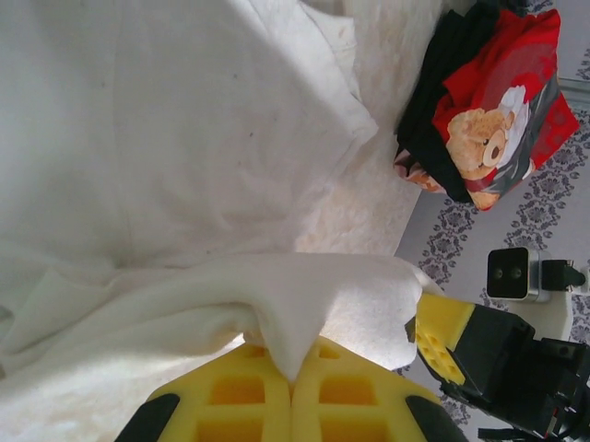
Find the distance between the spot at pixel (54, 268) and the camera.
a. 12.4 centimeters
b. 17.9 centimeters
b
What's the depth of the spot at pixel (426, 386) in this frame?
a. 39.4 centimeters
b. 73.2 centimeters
b
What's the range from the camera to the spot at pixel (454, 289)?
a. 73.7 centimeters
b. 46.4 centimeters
a
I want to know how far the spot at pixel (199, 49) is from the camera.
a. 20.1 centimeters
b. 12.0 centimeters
a
